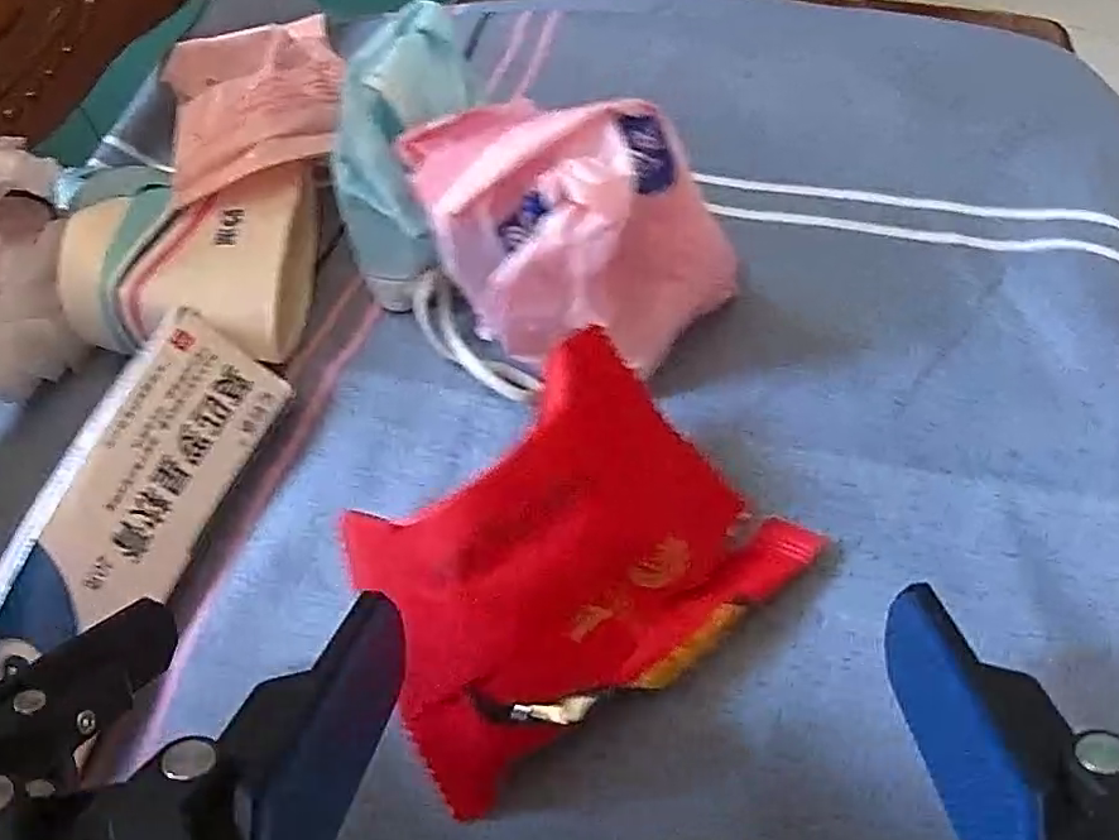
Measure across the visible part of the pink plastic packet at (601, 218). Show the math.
Physical size ≈ 5.7 cm
Opposite edges: (459, 287), (691, 176)
Apparent size = √((691 - 459)² + (287 - 176)²) = 257 px
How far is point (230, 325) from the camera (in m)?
0.20
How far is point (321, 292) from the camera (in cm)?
23.7
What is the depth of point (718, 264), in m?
0.18
